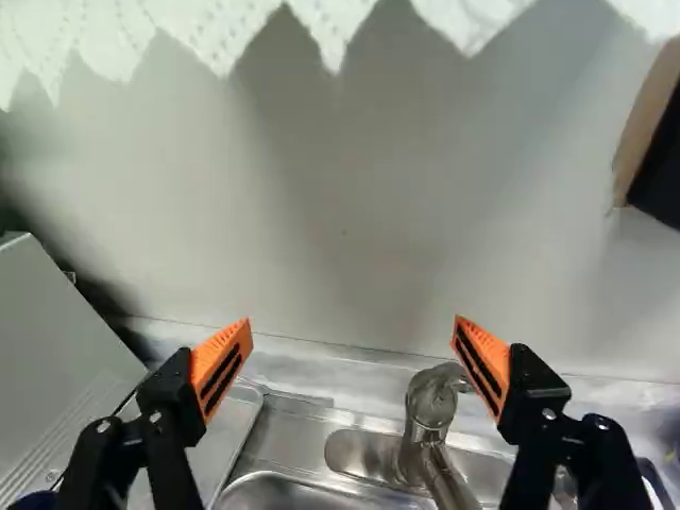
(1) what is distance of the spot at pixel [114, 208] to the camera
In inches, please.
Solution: 13 in, roughly.
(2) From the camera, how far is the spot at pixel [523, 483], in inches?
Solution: About 3 in from the camera.
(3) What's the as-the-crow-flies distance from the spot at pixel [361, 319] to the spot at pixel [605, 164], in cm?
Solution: About 30 cm apart.
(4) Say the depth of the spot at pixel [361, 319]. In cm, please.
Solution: Approximately 36 cm.
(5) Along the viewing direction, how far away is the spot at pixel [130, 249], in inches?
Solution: The depth is 15 in.
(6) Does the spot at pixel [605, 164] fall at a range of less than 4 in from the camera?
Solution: no
